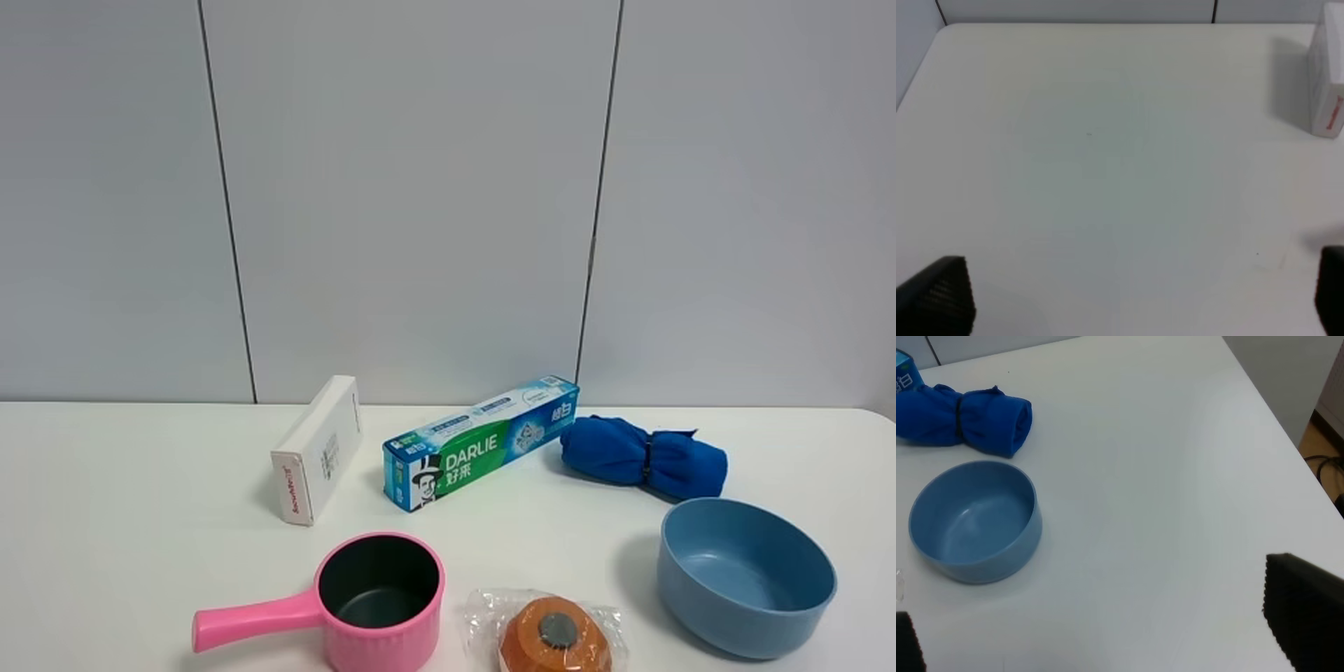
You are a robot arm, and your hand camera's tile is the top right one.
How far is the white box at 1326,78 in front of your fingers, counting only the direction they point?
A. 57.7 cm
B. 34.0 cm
B.
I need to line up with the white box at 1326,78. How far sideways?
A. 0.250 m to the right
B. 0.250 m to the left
A.
